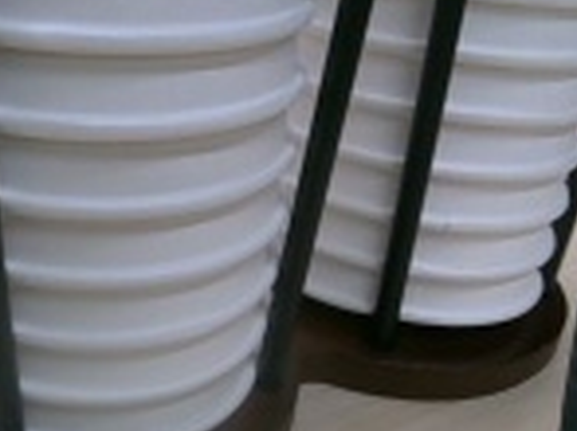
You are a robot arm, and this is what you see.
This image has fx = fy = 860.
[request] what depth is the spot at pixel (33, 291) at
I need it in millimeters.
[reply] 154
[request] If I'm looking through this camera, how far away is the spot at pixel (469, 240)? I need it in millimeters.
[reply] 220
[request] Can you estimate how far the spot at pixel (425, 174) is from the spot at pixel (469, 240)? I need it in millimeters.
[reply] 24
